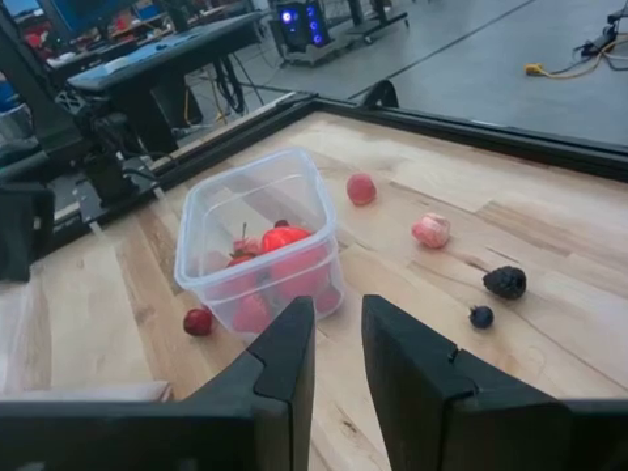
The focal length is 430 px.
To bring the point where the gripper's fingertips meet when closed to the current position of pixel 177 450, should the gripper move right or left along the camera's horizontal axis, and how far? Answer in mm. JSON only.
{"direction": "left", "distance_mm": 18}

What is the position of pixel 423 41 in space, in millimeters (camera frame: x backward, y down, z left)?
(-3965, -1795, -1005)

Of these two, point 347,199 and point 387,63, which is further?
point 387,63

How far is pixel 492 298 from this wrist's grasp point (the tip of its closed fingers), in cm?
23.1

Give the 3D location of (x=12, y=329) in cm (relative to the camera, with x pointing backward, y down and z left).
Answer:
(-47.3, 10.8, 34.9)

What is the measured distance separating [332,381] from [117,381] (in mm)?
192

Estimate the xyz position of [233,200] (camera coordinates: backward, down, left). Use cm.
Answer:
(-42.9, -3.5, 8.2)

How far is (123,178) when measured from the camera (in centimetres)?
63.7

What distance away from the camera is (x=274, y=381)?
63 millimetres

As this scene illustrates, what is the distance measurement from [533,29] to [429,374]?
3.998 meters

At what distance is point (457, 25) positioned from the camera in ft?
13.099

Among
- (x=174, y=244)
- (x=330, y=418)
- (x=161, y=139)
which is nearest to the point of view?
(x=330, y=418)

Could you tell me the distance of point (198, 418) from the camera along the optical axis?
1.38 inches

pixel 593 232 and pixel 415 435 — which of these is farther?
pixel 593 232

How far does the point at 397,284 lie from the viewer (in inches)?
13.58

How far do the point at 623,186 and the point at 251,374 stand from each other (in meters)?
0.398

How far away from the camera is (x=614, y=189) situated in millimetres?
359

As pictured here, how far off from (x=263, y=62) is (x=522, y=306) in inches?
208.73

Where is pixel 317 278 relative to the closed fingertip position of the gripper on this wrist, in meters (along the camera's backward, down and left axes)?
(-0.193, 0.011, 0.004)

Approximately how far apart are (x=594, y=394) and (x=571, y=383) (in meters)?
0.011

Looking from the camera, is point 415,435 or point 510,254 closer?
point 415,435

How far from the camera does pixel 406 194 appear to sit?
0.450m

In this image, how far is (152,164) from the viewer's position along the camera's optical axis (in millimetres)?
766

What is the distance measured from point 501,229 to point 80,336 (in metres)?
0.412

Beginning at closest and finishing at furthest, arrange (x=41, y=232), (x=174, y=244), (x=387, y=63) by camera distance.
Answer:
(x=41, y=232) → (x=174, y=244) → (x=387, y=63)

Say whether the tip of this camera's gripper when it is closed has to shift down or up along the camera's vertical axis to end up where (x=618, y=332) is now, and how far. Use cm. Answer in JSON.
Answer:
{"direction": "down", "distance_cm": 3.9}

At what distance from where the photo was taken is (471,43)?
351.5 centimetres
